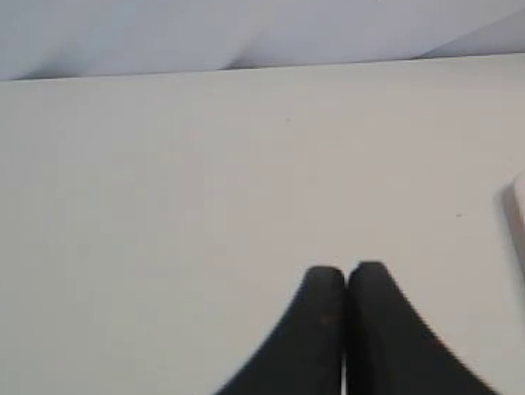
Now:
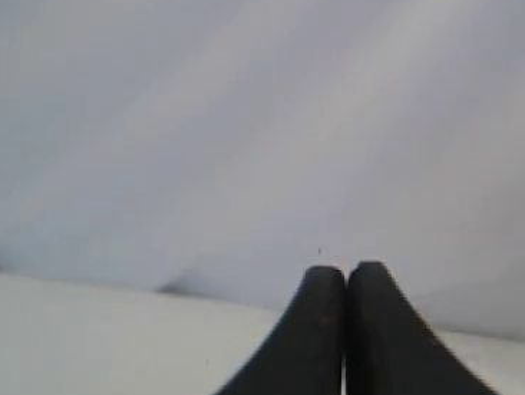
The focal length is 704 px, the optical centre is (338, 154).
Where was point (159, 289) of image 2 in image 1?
[225, 66]
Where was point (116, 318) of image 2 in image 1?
[190, 99]
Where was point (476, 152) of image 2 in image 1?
out of view
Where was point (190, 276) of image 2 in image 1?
[251, 48]
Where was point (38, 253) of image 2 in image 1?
[99, 52]
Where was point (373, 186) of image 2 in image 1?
out of view
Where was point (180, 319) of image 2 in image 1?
[251, 90]
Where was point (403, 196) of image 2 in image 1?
out of view
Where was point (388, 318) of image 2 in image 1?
on the gripper
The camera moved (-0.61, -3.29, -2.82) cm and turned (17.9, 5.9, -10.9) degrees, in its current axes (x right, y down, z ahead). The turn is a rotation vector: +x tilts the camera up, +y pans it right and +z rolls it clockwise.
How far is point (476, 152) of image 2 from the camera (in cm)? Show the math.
In image 1: out of view, so can't triangulate
Estimated depth ≈ 66.9 cm
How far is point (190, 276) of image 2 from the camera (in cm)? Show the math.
In image 1: (251, 48)
Lens distortion: small
Corrected for the turn = (251, 48) rotated by (-17.9, -5.9, 10.9) degrees = (177, 247)
Shift in y = 247 - 276 = -29 px
Pixels from centre = 247 - 154 = 93 px
Depth = (focal length * move down - pixels from centre * move ahead) / shift = (704 * (-3.29) - 93 * (-2.82)) / (-29) = (-2316.16 - (-262.26)) / (-29) = -2053.9 / (-29) = 70.8 cm
